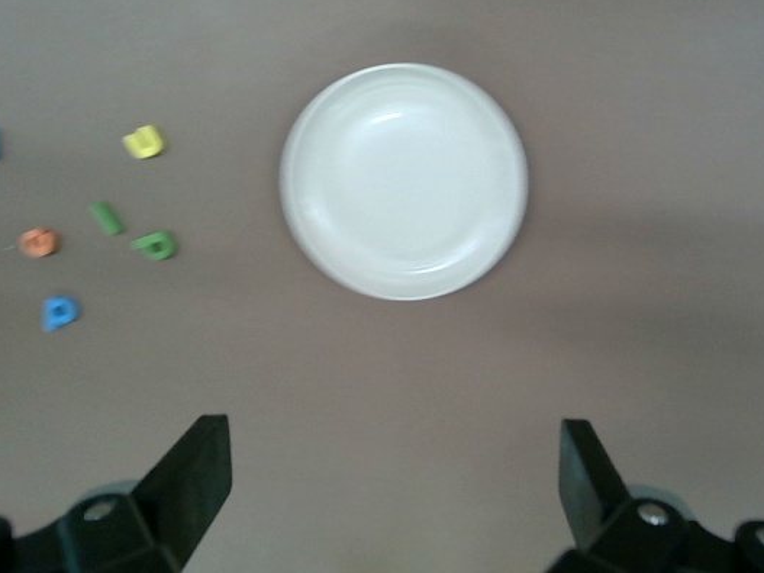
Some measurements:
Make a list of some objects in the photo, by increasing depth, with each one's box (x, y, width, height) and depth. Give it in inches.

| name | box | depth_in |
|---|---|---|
| white plate | [280, 64, 248, 236] | 19.1 |
| yellow letter | [122, 125, 43, 35] | 19.1 |
| blue letter | [42, 296, 38, 36] | 20.9 |

